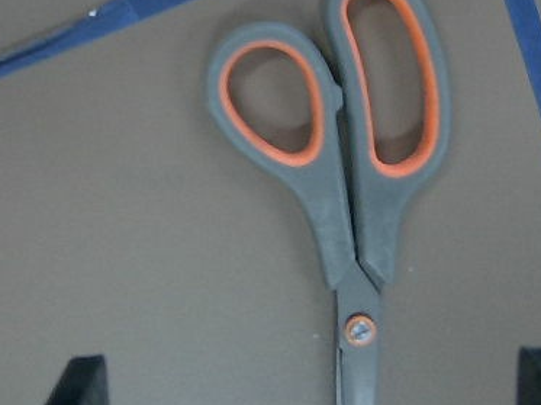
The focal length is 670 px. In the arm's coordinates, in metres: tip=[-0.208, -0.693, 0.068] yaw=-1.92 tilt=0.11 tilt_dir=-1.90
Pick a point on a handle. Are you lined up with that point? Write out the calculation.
Handle: pixel (382, 186)
Where the gripper would land: (271, 269)
Offset right in the image ~ 0.036 m
Offset up in the image ~ 0.030 m
Image right, in the arm's axes = (cos(yaw), sin(yaw)) = (cos(-1.92), sin(-1.92)) = (-0.342, -0.940)
Image up, in the arm's axes = (-sin(yaw), cos(yaw)) = (0.940, -0.342)
Move = offset right * image right + offset up * image up = 0.036 * (-0.342, -0.940) + 0.030 * (0.940, -0.342) = (0.016, -0.044) m
New position = tip + move = (-0.208, -0.693) + (0.016, -0.044) = (-0.192, -0.737) m
Length of the move = sqrt(0.016**2 + (-0.044)**2) = 0.047 m
Lined up (within 0.02 m)? 0.047 >= 0.02, so no
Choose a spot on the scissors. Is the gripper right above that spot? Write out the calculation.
Scissors: pixel (353, 211)
Where the gripper would land: (271, 269)
Offset right in the image ~ 0.027 m
Offset up in the image ~ 0.022 m
Image right, in the arm's axes = (cos(yaw), sin(yaw)) = (cos(-1.92), sin(-1.92)) = (-0.342, -0.940)
Image up, in the arm's axes = (-sin(yaw), cos(yaw)) = (0.940, -0.342)
Move = offset right * image right + offset up * image up = 0.027 * (-0.342, -0.940) + 0.022 * (0.940, -0.342) = (0.011, -0.033) m
New position = tip + move = (-0.208, -0.693) + (0.011, -0.033) = (-0.197, -0.726) m
Length of the move = sqrt(0.011**2 + (-0.033)**2) = 0.035 m
Lined up (within 0.02 m)? 0.035 >= 0.02, so no
